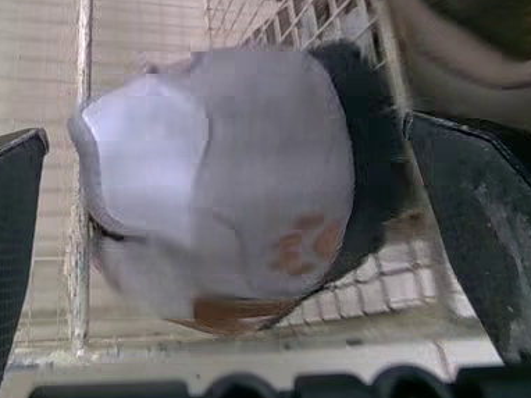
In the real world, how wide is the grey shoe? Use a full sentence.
The grey shoe is approximately 65 mm in width.
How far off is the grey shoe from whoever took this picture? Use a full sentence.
Looking through the camera, the grey shoe is about 96 mm away.
